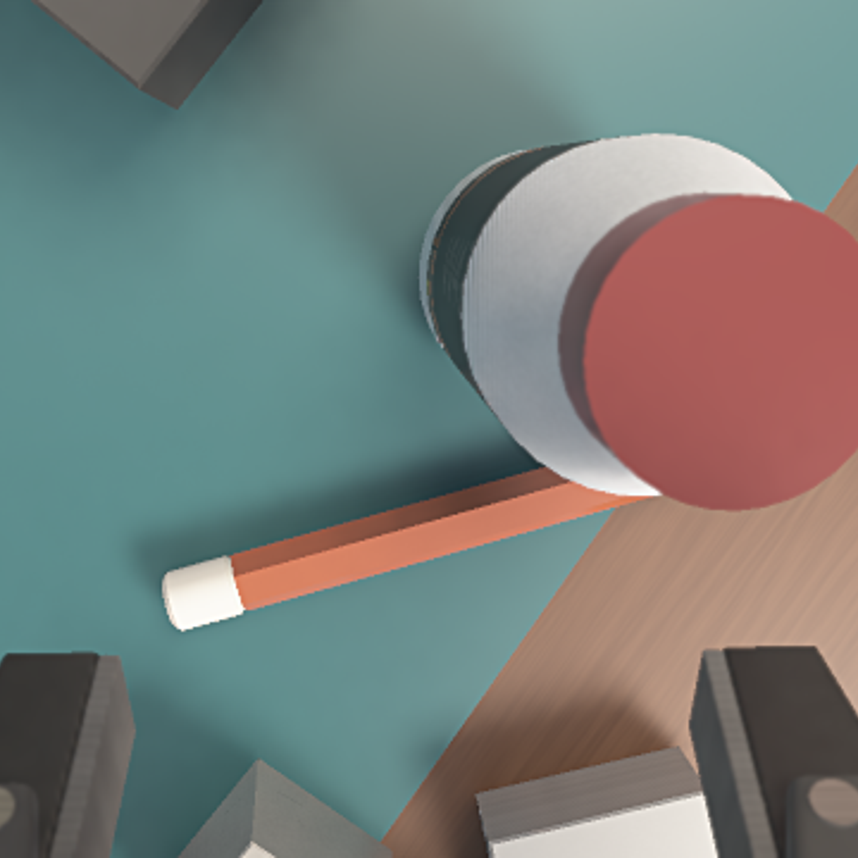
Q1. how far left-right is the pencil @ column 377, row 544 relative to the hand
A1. About 0.006 metres to the left, I think.

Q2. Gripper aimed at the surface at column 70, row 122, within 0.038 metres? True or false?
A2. False.

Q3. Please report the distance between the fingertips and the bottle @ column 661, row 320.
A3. The gap is 0.044 metres.

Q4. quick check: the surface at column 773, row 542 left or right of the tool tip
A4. Right, as far as I can tell.

